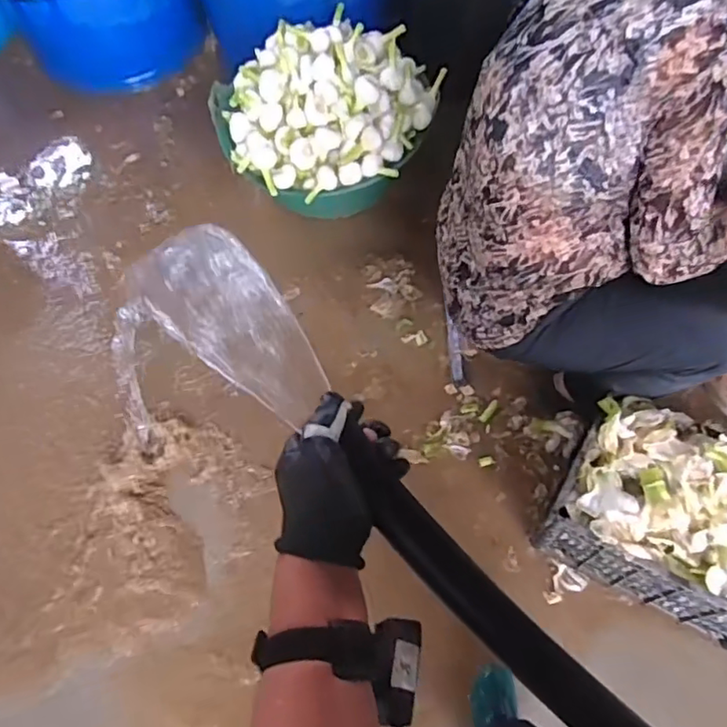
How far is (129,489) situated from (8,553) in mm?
275

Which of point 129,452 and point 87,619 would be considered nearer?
point 87,619

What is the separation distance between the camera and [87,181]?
1751 millimetres

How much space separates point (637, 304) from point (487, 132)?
387 mm

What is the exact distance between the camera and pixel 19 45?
1944 mm

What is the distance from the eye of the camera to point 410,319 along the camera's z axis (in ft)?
4.94

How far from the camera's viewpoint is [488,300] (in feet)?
3.61

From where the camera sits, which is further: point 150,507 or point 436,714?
point 150,507

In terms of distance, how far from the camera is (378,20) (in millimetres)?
1760

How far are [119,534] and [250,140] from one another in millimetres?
993

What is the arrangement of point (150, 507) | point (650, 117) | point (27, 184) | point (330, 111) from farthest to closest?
point (27, 184), point (330, 111), point (150, 507), point (650, 117)

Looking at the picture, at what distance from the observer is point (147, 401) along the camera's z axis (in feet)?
4.45

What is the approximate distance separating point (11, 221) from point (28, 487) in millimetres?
768

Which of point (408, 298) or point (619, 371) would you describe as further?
point (408, 298)

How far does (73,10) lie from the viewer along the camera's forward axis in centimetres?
172.9

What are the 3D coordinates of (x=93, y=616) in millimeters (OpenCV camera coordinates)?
(-547, 518, 1137)

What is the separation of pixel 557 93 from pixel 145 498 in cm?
107.7

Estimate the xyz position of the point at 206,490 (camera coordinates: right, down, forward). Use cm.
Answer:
(-34.5, 28.7, 127.4)

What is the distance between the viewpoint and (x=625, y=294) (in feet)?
3.45

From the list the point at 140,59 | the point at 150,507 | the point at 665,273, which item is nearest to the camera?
the point at 665,273

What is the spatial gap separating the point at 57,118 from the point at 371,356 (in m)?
1.29

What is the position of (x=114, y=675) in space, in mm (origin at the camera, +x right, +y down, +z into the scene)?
(-492, 620, 1090)

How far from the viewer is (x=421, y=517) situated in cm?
43.4
